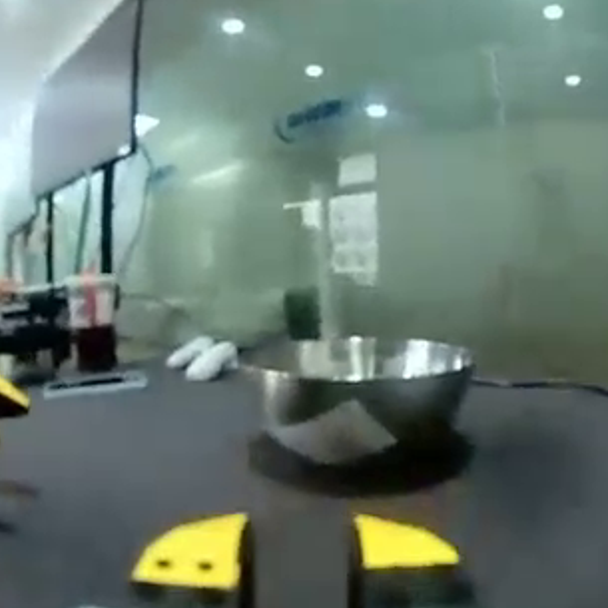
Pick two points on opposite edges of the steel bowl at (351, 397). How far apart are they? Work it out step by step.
Real size ≈ 14.9 cm
Edge pixels: (263, 406), (467, 389)
Apparent size = √((467 - 263)² + (406 - 389)²) = 205 px
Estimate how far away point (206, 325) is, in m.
1.185
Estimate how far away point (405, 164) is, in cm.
71.9
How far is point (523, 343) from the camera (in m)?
0.614
